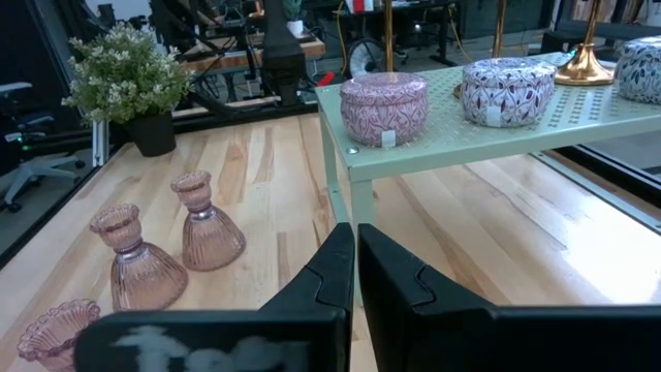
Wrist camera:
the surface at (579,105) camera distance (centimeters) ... 26.4
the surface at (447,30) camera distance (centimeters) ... 354.2
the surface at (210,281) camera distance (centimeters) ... 33.3
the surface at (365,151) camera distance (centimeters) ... 23.5
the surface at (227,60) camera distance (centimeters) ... 157.7
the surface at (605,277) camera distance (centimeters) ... 28.5
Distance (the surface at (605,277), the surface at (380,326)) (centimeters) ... 30.8
